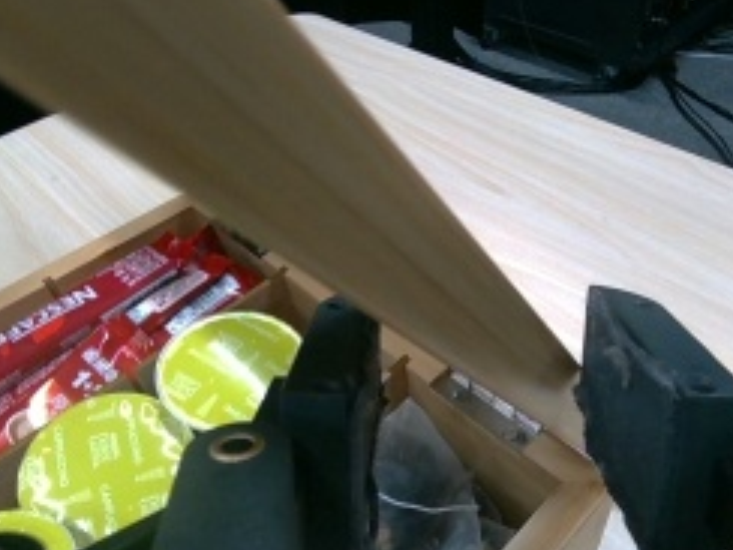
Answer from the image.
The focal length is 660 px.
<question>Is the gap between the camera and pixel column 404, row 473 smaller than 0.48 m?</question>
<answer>Yes</answer>
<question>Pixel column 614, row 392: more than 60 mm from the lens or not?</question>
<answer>Yes</answer>
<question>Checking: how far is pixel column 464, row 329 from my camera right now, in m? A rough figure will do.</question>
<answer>0.08 m</answer>
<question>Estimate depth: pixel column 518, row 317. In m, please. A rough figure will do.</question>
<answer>0.09 m</answer>
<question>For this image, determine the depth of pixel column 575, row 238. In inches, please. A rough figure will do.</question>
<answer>15 in</answer>
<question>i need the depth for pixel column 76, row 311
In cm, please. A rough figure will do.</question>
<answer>26 cm</answer>
